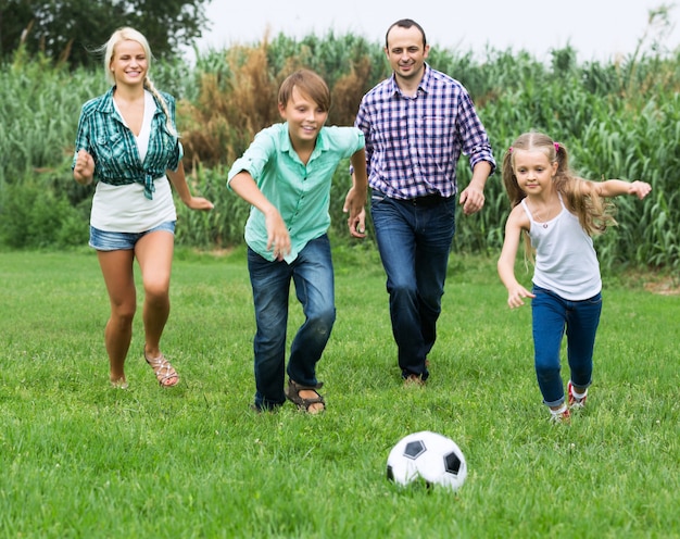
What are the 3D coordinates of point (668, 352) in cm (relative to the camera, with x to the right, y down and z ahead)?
(258, 65, 735)

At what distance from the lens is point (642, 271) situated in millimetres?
12734

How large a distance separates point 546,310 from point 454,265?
28.8 ft

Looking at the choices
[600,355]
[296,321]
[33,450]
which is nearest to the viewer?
[33,450]

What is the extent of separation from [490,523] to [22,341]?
5658 mm

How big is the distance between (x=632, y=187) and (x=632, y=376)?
2.17 metres

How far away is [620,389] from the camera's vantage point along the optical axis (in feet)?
19.7

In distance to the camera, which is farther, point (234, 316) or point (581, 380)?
point (234, 316)

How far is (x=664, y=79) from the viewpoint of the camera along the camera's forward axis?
16.4 m

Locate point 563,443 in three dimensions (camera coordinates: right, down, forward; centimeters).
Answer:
(112, 88, 470)

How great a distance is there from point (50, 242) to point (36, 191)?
1.19 metres

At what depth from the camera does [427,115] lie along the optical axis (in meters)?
6.52

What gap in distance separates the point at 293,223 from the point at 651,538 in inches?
107

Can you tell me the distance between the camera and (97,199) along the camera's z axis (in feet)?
19.9

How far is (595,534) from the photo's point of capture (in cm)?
338

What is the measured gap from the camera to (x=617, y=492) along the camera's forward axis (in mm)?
3820

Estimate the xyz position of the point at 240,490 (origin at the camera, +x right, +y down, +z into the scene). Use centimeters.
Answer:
(-40, 90, 381)

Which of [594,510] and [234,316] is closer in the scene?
[594,510]

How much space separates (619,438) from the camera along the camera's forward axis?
4766mm

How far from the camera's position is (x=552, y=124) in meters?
15.2

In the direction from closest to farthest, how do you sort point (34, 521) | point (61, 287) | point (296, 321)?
point (34, 521)
point (296, 321)
point (61, 287)

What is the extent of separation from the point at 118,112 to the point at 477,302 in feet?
19.4

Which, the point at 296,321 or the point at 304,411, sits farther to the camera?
the point at 296,321
